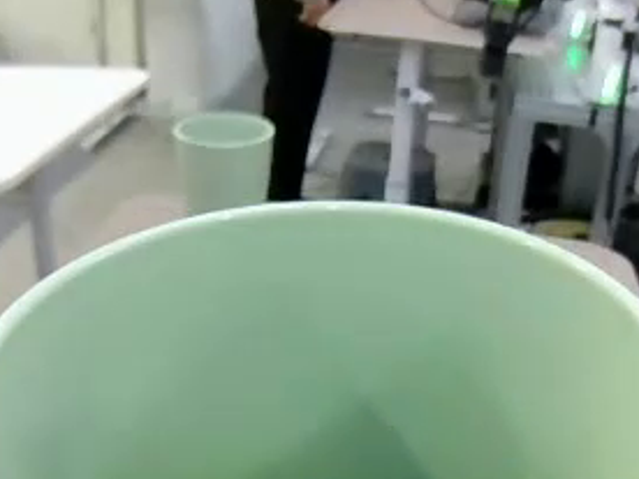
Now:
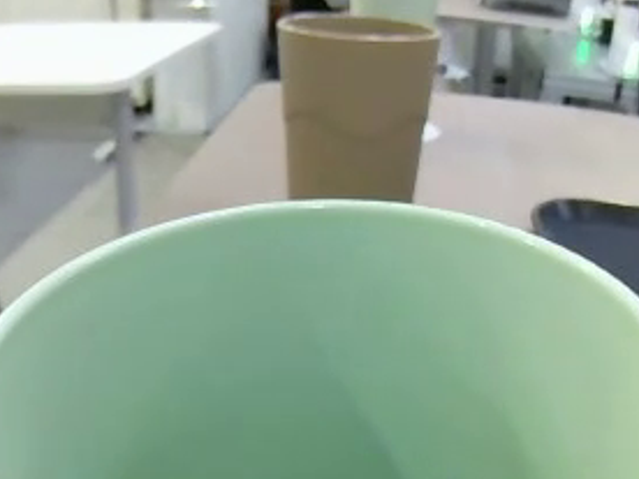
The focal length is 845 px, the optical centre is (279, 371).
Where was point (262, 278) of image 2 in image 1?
moved
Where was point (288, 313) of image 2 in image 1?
moved
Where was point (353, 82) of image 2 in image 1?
out of view
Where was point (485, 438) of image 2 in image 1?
moved
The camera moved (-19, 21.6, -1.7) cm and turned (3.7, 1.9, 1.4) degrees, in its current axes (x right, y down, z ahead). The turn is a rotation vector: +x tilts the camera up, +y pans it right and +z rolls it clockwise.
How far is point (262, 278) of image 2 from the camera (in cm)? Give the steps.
Same point in image 1: it moved, so can't triangulate
Depth ≈ 12.0 cm
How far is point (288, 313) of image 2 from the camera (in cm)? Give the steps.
Same point in image 1: it moved, so can't triangulate
Depth ≈ 12.3 cm
